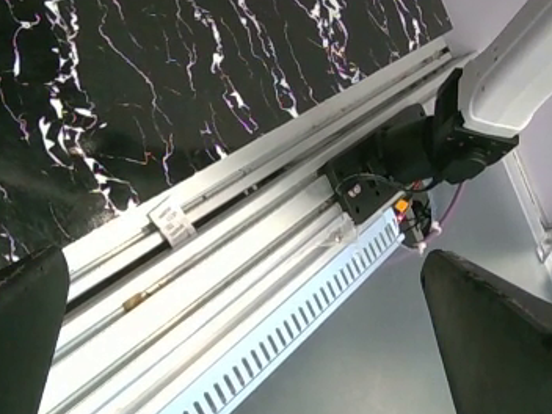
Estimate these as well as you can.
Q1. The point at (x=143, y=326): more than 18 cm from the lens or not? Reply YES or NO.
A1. YES

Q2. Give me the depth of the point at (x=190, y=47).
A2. 51.1 cm

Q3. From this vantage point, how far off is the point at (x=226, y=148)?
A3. 51.9 cm

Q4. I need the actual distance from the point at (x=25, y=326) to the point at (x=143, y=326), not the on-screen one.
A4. 32.4 cm

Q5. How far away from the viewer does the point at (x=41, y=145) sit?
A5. 40.5 cm

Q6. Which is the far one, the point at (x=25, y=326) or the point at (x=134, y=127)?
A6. The point at (x=134, y=127)

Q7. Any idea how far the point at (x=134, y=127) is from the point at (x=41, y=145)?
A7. 7.5 cm

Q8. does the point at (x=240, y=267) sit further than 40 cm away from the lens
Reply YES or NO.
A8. YES

